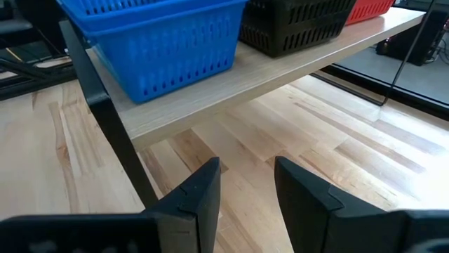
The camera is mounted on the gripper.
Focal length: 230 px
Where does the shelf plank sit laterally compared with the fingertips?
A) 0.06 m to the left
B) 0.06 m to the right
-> A
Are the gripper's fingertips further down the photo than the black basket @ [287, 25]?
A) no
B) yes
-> B
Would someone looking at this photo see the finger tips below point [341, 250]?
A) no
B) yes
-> A
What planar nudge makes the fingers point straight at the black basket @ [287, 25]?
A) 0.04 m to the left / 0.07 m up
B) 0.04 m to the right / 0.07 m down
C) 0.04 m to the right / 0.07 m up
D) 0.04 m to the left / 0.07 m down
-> C
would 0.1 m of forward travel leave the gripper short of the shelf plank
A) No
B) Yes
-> A
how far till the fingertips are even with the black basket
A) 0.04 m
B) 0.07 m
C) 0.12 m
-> C
